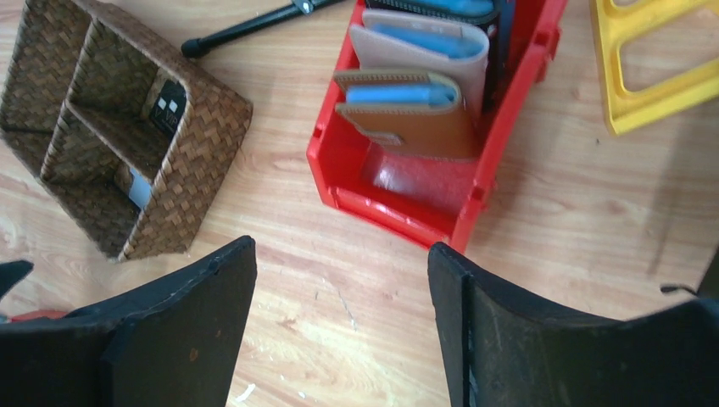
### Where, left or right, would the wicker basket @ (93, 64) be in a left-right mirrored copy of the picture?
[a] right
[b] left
a

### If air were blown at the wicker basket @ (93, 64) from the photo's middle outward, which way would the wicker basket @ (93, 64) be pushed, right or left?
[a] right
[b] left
b

